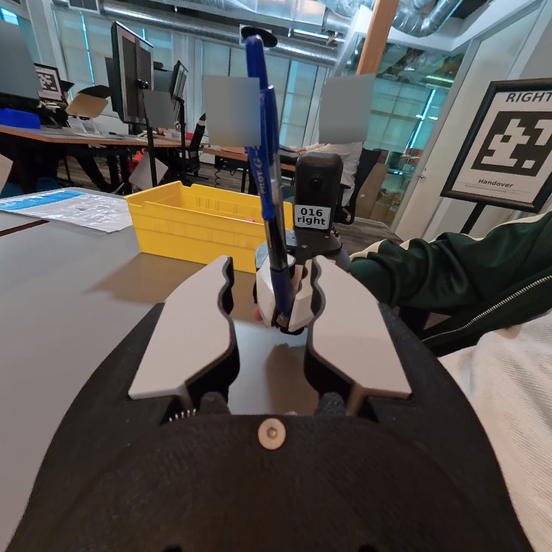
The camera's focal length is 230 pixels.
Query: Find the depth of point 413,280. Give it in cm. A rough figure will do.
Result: That's 36 centimetres.
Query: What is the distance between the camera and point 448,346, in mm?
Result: It's 352 millimetres away.
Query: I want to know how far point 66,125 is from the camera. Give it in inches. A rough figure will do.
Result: 87 inches.
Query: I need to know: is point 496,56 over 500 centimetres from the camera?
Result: no
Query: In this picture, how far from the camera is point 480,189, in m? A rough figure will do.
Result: I'd say 0.72 metres.
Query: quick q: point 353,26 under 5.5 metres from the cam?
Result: yes
